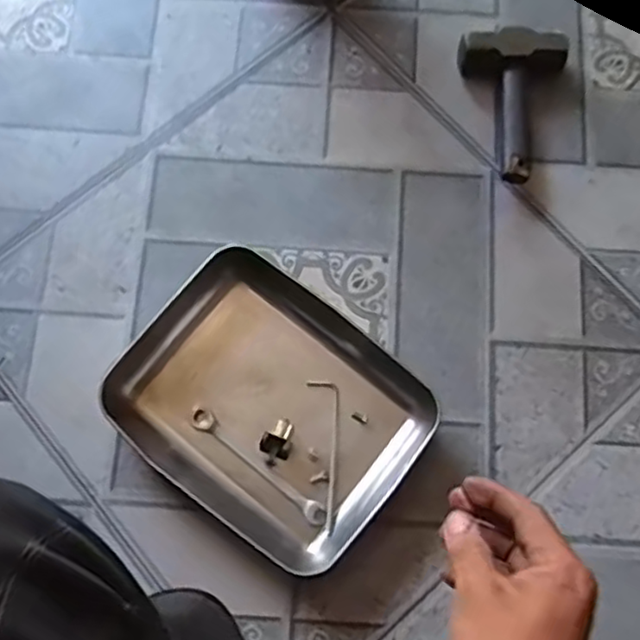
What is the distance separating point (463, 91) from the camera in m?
0.728

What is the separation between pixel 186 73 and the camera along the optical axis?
0.727m

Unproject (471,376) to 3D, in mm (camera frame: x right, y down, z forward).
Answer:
(142, 53, 647)

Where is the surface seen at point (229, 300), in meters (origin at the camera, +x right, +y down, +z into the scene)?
(-0.087, -0.018, 0.658)

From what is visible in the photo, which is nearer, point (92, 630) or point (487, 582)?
point (92, 630)

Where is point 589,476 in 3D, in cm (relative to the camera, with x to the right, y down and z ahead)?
(24.6, 14.3, 62.8)

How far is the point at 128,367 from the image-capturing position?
60.9cm

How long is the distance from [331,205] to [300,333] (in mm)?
140

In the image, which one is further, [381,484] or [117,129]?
[117,129]

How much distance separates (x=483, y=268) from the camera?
0.677 m

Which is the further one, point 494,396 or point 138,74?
point 138,74

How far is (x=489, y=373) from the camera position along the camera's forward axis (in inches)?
25.54

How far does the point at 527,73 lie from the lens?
710mm

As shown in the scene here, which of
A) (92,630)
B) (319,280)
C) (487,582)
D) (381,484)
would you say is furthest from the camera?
(319,280)

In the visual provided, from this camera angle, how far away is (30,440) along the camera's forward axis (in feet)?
2.068

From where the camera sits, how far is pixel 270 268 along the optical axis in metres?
0.659

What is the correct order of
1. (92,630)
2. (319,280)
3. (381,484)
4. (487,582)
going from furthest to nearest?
1. (319,280)
2. (381,484)
3. (487,582)
4. (92,630)

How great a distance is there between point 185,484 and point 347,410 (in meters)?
0.159

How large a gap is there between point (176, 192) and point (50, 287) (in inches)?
6.05

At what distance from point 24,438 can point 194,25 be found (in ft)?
1.513

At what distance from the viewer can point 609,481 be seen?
627 mm

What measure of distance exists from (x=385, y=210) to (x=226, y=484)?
30.8 centimetres

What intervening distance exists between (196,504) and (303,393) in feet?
0.451
